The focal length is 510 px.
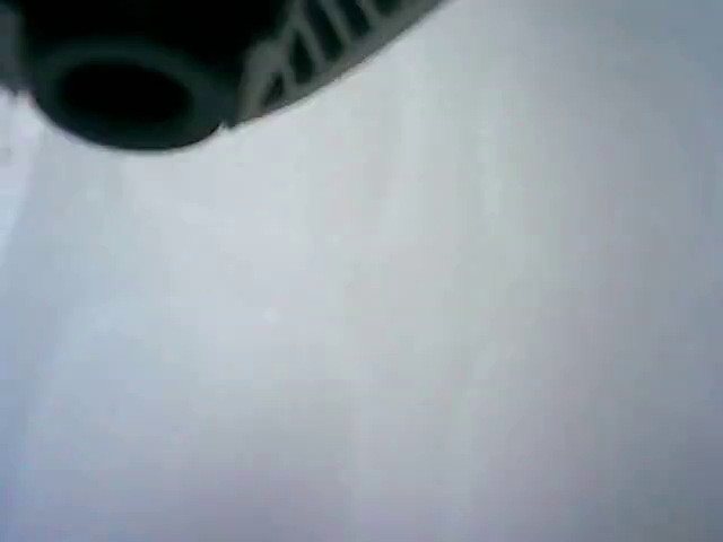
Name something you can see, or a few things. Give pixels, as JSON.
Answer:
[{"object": "black cylindrical sleeve", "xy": [113, 98]}]

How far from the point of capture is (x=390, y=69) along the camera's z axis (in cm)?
18.6

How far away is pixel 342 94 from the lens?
7.45 inches
